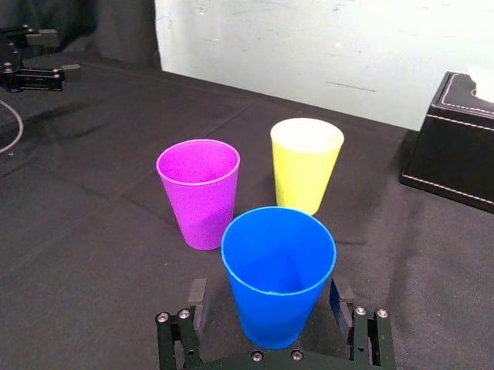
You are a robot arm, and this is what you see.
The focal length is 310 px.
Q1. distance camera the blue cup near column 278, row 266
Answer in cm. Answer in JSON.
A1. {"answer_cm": 22.0}

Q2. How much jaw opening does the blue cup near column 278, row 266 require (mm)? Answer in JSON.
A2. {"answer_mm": 60}

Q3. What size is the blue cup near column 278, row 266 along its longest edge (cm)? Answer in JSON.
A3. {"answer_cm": 8.5}

